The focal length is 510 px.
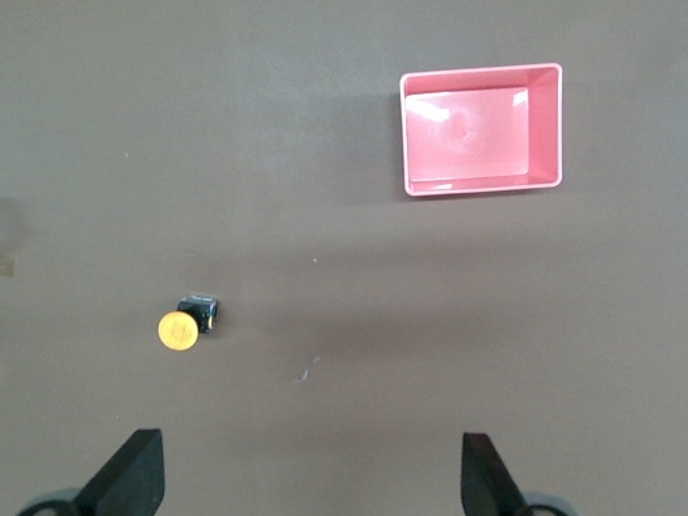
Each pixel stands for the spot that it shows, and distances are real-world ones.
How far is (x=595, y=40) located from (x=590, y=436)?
0.439 m

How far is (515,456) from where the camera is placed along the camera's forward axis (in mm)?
594

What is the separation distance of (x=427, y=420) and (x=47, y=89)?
553 millimetres

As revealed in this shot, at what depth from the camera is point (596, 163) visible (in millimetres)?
530

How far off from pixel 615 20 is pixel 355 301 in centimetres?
39.3

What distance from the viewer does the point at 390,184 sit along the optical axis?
543 mm

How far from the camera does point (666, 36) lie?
50.5 cm

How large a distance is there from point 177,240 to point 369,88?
0.264 m

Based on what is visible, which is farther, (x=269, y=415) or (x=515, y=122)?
(x=269, y=415)

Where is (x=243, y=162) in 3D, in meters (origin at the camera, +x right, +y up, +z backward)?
(-0.107, 0.102, -0.544)

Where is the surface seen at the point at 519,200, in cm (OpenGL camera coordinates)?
(18.7, 6.2, -54.0)

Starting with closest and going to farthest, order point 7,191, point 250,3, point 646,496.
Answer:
point 250,3, point 7,191, point 646,496

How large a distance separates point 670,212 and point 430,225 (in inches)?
10.16

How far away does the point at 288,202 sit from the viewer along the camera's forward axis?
21.64 inches

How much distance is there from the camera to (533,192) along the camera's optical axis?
0.538 meters

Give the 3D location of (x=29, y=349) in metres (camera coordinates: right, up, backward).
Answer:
(-0.367, -0.108, -0.594)

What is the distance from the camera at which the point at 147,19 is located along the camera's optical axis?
20.51 inches

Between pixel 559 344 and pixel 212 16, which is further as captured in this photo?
pixel 559 344

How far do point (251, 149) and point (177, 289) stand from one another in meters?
0.178

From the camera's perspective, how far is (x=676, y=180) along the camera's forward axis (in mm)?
530

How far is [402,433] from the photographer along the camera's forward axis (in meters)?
0.594

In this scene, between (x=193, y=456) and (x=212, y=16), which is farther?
(x=193, y=456)

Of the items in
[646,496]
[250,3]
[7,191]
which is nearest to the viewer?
[250,3]
